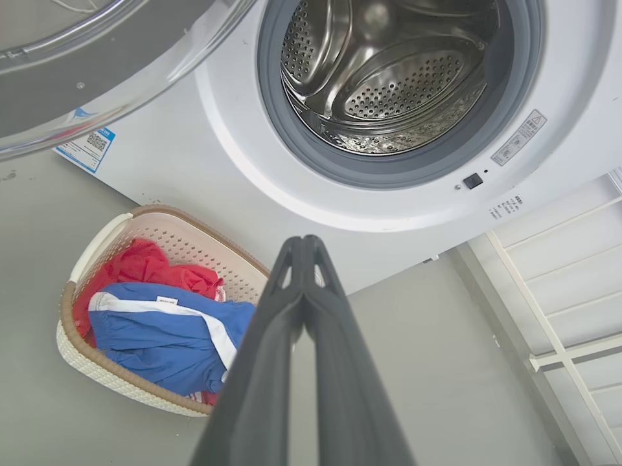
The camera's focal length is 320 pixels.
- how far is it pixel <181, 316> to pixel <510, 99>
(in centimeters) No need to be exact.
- 52 cm
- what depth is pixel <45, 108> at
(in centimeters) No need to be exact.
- 25 cm
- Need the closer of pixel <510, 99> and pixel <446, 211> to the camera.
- Pixel <510, 99>
